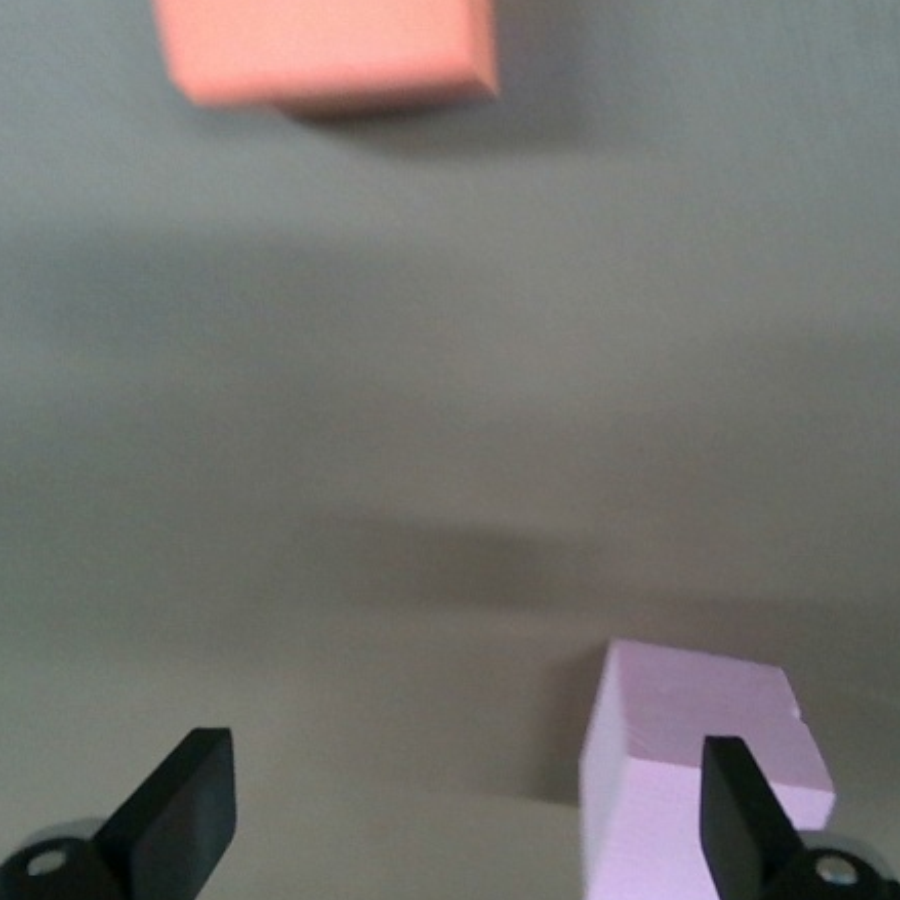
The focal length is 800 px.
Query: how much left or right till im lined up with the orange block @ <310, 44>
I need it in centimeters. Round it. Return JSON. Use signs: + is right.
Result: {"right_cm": -3}
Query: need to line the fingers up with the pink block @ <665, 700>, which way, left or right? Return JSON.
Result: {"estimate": "right"}
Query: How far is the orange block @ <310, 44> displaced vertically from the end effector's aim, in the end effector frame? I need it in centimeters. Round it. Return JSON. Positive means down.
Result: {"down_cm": -15}
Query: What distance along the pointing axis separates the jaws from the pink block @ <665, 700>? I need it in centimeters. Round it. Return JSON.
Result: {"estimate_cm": 8}
